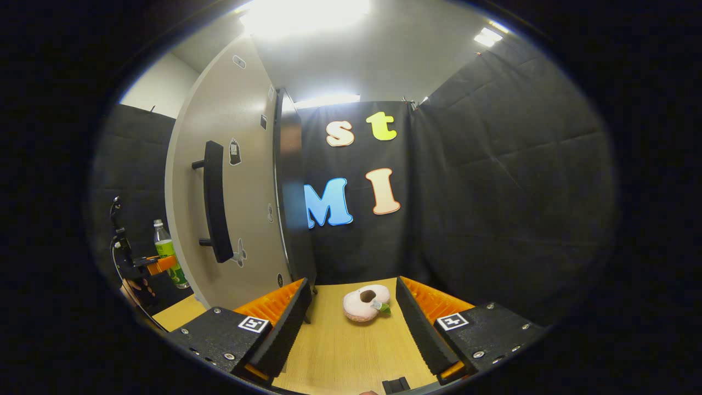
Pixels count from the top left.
dist pixel <325, 169> to pixel <364, 193>? Answer in cm.
It's about 27.4 cm.
Give a pixel on a pink doughnut-shaped plush toy, and its distance along the optical axis in cm. Write "can't see it" for anything that's not in the picture.
<366, 303>, 47.1 cm
Camera distance of pixel <336, 169>? Answer in cm.
Around 98.4 cm.
